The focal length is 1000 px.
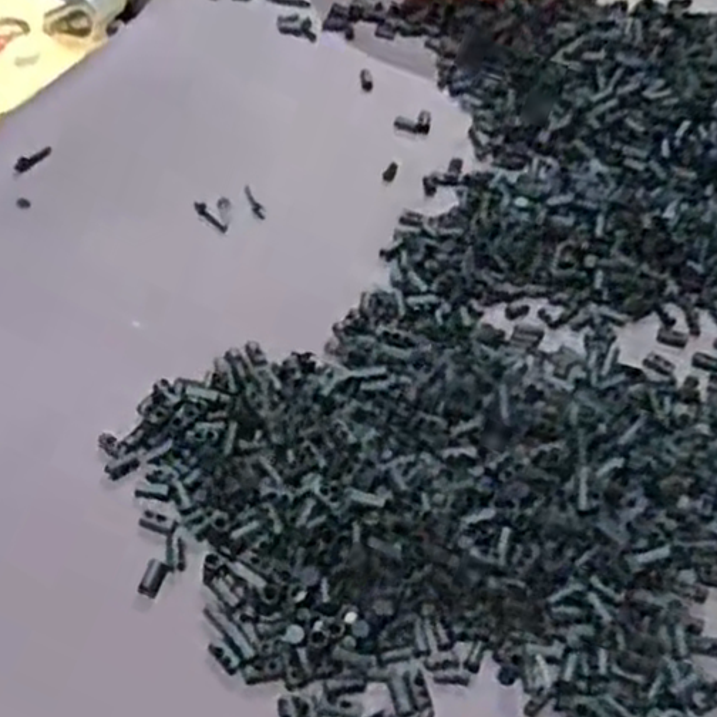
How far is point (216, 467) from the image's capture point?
1.726 ft

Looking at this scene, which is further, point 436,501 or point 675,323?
point 675,323

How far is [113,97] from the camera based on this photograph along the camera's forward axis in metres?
0.80

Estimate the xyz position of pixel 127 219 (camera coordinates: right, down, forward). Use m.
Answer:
(-0.158, -0.094, 0.682)

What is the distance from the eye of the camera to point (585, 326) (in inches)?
26.60

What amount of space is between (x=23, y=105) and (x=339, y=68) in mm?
259

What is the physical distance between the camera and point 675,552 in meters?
0.54

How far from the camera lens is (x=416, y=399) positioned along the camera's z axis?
56.7cm

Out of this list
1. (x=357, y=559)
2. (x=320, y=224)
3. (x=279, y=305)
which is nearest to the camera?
(x=357, y=559)

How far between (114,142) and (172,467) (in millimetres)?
320

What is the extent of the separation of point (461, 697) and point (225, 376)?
0.22 m

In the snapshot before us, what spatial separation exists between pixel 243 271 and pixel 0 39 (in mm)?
358

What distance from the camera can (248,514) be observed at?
503mm

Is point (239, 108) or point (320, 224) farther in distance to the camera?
point (239, 108)

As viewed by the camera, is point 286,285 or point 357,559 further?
point 286,285

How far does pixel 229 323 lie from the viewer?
2.062ft

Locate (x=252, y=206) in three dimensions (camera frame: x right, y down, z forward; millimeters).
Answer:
(-76, -105, 717)

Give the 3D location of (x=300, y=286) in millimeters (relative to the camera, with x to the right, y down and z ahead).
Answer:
(-39, -46, 660)

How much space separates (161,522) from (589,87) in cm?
52.4

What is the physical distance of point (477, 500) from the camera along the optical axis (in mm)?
517

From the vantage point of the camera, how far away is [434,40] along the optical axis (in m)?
0.91

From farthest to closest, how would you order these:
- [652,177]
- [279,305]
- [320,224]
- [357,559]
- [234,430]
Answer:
[652,177] → [320,224] → [279,305] → [234,430] → [357,559]

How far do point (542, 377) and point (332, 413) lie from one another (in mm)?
126
